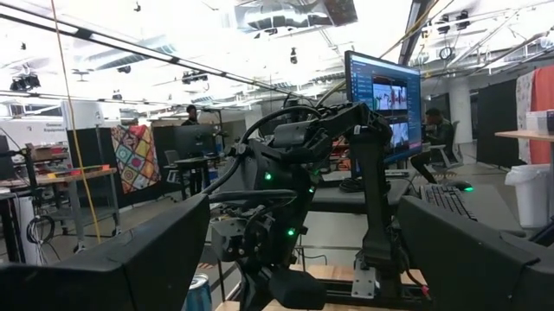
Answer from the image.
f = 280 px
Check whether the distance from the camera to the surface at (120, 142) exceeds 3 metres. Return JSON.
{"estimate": true}
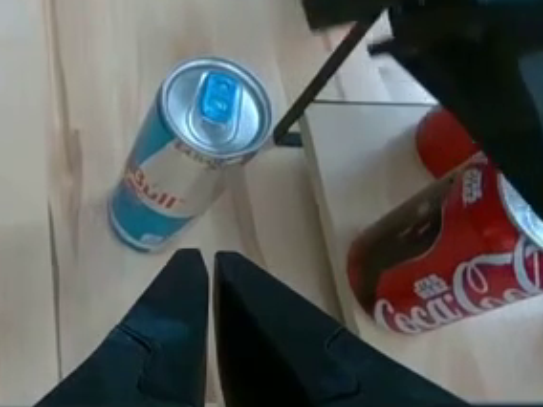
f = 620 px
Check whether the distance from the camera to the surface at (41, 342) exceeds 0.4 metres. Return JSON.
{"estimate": false}
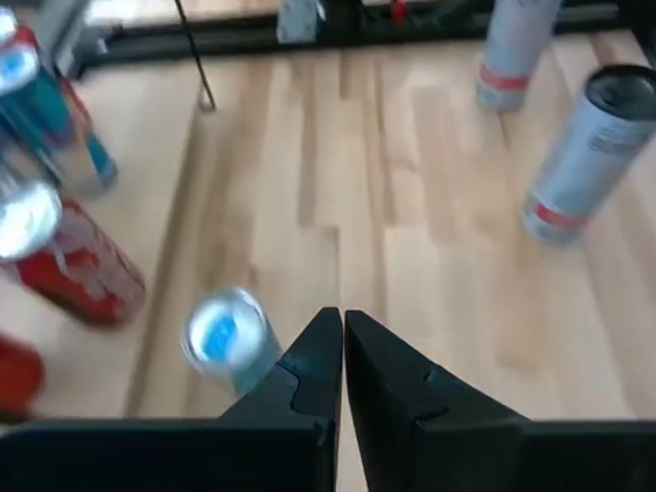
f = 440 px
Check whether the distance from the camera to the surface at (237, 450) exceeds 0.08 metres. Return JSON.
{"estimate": false}
